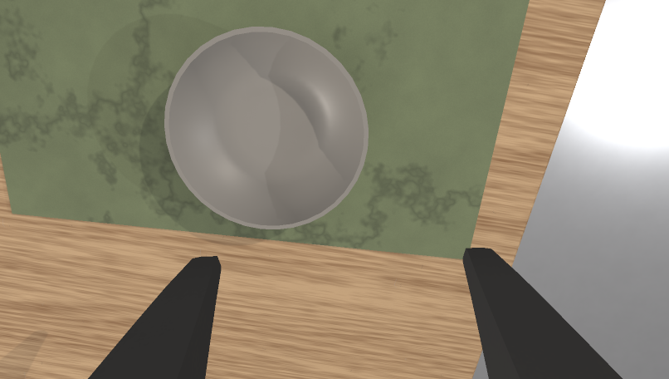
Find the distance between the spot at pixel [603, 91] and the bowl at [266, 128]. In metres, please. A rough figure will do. About 1.02 m
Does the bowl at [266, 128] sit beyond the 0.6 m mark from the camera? Nope
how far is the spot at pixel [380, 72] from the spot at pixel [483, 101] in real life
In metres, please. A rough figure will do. About 0.08 m
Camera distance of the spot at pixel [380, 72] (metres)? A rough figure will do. About 0.29 m
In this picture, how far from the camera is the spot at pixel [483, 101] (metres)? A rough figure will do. About 0.30 m
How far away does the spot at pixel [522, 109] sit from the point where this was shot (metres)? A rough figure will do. About 0.30 m
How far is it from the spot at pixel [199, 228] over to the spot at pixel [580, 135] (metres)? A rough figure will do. About 1.04 m
